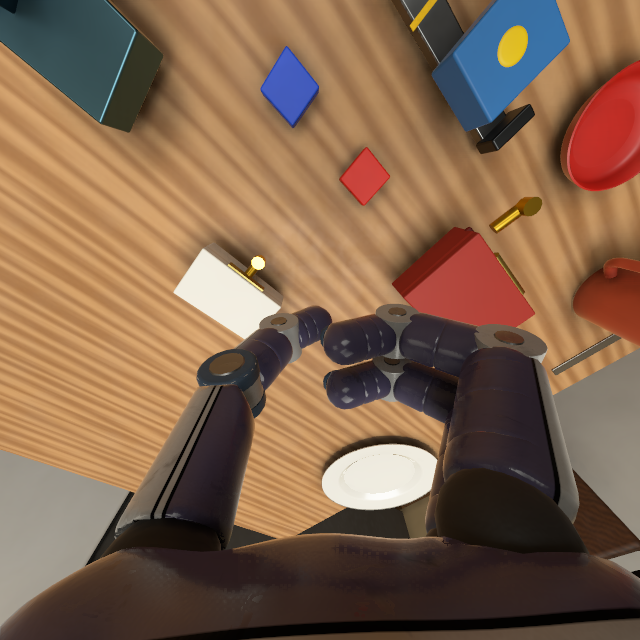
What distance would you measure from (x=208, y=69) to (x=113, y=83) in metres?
0.080

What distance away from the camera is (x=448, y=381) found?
87 mm

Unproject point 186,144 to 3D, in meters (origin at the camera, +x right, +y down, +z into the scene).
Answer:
(-0.133, -0.175, 0.235)

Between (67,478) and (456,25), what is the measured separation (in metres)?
1.395

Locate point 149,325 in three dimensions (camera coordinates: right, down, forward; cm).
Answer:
(-24.0, 0.8, 33.1)

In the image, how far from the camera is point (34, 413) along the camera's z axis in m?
0.405

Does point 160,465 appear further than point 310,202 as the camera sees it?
No

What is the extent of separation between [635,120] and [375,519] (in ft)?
7.657

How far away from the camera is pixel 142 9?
192 millimetres

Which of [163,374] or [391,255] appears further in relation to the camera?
[163,374]

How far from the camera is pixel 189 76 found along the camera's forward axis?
21.1 cm

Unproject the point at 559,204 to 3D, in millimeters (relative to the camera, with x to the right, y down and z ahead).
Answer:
(279, -134, 274)

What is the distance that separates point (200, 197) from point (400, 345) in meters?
0.275

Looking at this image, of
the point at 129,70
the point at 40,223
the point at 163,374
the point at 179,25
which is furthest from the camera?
the point at 163,374

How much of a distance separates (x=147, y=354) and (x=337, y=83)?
0.410m

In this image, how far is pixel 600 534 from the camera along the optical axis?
556mm

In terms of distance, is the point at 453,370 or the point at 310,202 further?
the point at 310,202

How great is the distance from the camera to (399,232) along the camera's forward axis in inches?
11.13

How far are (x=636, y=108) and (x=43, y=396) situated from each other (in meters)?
0.845

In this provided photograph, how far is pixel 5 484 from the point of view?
71.6cm

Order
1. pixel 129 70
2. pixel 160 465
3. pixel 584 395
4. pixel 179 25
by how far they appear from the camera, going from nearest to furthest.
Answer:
pixel 160 465
pixel 129 70
pixel 179 25
pixel 584 395

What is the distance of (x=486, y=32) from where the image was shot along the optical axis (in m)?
0.156

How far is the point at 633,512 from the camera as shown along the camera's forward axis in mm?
613
